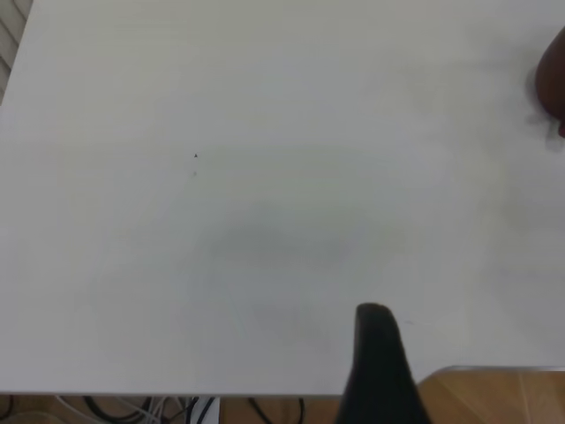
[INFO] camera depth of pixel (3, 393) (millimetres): 469
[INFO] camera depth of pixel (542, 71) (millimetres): 545
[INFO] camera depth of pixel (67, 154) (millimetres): 564
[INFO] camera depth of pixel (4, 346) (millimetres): 480
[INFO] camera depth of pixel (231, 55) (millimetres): 611
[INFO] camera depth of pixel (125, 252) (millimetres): 513
